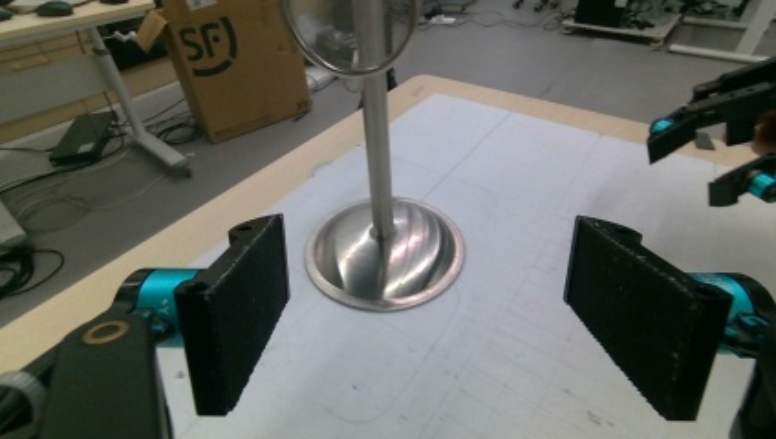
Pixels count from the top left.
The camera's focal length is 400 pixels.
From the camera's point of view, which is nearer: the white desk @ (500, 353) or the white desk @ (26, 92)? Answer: white desk @ (500, 353)
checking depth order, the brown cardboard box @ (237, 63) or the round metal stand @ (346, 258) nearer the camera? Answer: round metal stand
